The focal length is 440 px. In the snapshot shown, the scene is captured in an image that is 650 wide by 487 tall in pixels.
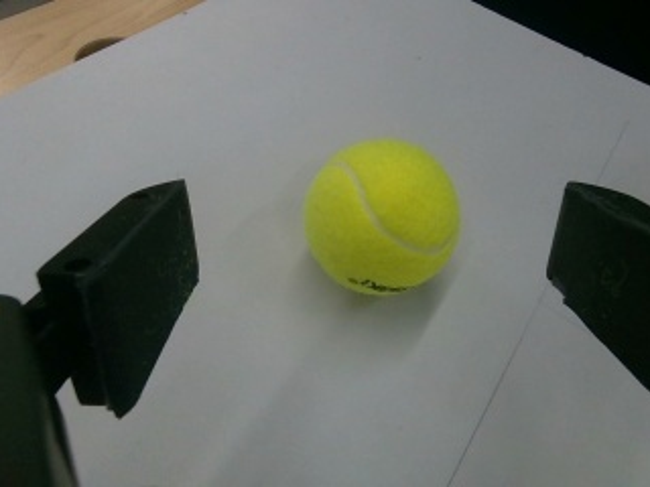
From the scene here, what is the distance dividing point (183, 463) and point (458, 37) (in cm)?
34.1

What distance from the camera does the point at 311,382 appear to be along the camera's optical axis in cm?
17.9

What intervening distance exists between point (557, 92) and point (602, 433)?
0.241 metres

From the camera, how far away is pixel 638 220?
2.96 inches

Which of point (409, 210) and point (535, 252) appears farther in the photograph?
point (535, 252)

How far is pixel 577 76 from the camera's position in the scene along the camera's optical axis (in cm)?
32.9

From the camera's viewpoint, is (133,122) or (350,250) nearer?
(350,250)

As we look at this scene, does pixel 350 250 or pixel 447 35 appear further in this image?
pixel 447 35

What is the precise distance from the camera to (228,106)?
0.268 meters

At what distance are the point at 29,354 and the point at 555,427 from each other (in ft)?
0.628

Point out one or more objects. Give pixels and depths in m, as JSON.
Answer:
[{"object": "ball", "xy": [382, 216], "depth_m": 0.158}]

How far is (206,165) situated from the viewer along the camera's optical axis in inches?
9.40

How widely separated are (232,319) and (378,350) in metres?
0.064

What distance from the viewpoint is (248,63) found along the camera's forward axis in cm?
29.3

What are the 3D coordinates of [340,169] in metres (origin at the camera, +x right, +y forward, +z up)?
(0.006, 0.169, 0.029)

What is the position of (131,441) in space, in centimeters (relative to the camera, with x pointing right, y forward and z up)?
(-6.9, 16.0, -7.1)

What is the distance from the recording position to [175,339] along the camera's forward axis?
0.182 metres

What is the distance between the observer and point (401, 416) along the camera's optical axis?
0.574 feet
